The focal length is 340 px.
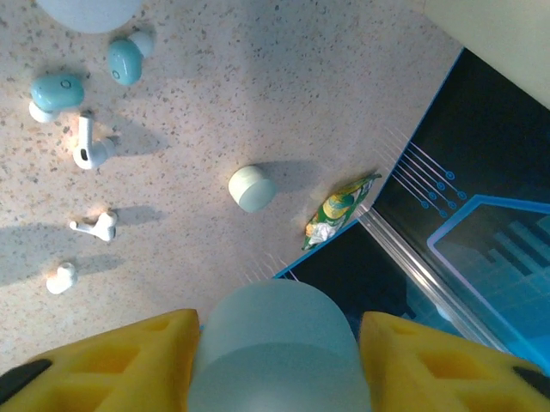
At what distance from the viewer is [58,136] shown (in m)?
0.182

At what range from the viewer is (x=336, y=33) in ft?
0.845

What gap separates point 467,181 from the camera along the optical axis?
0.583 metres

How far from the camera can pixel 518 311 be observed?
636mm

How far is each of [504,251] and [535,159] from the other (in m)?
0.200

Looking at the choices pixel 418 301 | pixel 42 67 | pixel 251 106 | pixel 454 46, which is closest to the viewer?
pixel 42 67

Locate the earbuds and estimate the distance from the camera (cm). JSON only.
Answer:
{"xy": [90, 151], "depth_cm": 18.5}

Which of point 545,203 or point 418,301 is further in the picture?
point 418,301

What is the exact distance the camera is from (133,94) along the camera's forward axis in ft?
0.627

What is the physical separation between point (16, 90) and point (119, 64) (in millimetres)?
47

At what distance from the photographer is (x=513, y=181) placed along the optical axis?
1.679 ft

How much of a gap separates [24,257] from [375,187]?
0.609 metres

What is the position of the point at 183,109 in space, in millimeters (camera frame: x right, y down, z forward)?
(-61, -64, 222)

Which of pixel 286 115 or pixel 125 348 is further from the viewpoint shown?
pixel 286 115

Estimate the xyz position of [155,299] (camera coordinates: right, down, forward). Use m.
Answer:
(-0.154, 0.123, 0.433)

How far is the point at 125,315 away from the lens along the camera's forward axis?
41.0 cm

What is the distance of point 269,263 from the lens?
0.631 metres

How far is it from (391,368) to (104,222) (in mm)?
233
